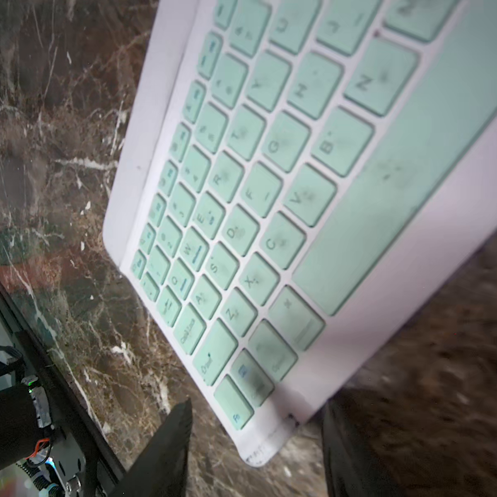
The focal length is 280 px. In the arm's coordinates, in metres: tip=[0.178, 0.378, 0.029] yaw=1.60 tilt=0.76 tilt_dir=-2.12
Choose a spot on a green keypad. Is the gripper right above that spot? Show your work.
Green keypad: pixel (287, 137)
Spot straight below the gripper: (279, 395)
Error right in the image: about 0.006 m
Error up in the image: about 0.087 m
Image right, in the arm's axes = (cos(yaw), sin(yaw)) = (cos(1.60), sin(1.60)) = (-0.029, 1.000)
Image up, in the arm's axes = (-sin(yaw), cos(yaw)) = (-1.000, -0.029)
Move = error right * image right + error up * image up = 0.006 * (-0.029, 1.000) + 0.087 * (-1.000, -0.029) = (-0.087, 0.003) m
Goal = tip + move = (0.178, 0.378) + (-0.087, 0.003) = (0.091, 0.381) m
Distance to move = sqrt((-0.087)^2 + 0.003^2) = 0.087 m
Lined up (within 0.02 m)? 0.087 >= 0.02, so no
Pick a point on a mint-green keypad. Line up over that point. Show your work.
Mint-green keypad: pixel (386, 66)
Spot straight below the gripper: (279, 395)
Error right in the image: about 0.036 m
Error up in the image: about 0.098 m
Image right, in the arm's axes = (cos(yaw), sin(yaw)) = (cos(1.60), sin(1.60)) = (-0.029, 1.000)
Image up, in the arm's axes = (-sin(yaw), cos(yaw)) = (-1.000, -0.029)
Move = error right * image right + error up * image up = 0.036 * (-0.029, 1.000) + 0.098 * (-1.000, -0.029) = (-0.099, 0.033) m
Goal = tip + move = (0.178, 0.378) + (-0.099, 0.033) = (0.079, 0.411) m
Distance to move = sqrt((-0.099)^2 + 0.033^2) = 0.104 m
Lined up before the move (within 0.02 m)? 0.104 >= 0.02, so no
